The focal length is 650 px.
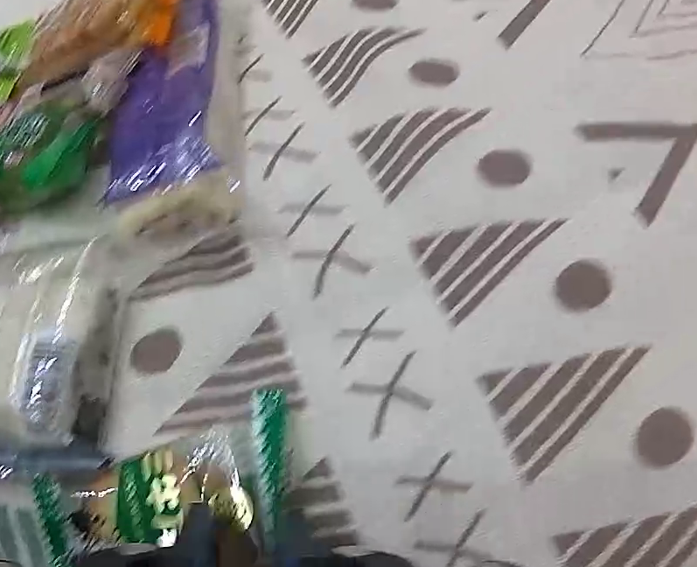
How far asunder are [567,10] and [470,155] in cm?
8.2

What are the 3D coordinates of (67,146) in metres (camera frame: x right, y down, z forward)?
(-0.096, -0.050, 0.210)

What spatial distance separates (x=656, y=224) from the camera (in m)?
0.182

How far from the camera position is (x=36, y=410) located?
0.164 meters

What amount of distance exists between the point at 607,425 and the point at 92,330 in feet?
0.482

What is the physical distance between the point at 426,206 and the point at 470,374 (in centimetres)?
5.5

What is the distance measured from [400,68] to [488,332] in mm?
105

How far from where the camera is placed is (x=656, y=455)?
15.2 cm

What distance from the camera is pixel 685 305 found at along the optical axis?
0.554 ft

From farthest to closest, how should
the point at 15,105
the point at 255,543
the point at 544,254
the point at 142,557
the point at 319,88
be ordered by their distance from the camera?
the point at 15,105 > the point at 319,88 > the point at 544,254 > the point at 255,543 > the point at 142,557

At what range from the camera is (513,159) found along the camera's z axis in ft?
0.662

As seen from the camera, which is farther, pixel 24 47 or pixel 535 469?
pixel 24 47

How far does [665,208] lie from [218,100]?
0.492 ft

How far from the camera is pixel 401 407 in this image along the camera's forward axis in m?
0.175

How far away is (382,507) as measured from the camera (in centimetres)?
16.4

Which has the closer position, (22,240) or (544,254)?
(544,254)

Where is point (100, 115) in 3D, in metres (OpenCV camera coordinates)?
(-0.088, -0.063, 0.221)

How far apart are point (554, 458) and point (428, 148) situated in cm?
10.5

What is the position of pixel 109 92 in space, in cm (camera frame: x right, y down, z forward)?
(-8.4, -7.2, 22.1)

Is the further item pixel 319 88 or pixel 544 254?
pixel 319 88

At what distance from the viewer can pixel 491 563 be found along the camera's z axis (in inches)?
5.93

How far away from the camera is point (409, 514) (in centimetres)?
16.2

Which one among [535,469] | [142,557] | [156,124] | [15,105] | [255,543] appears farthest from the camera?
[15,105]
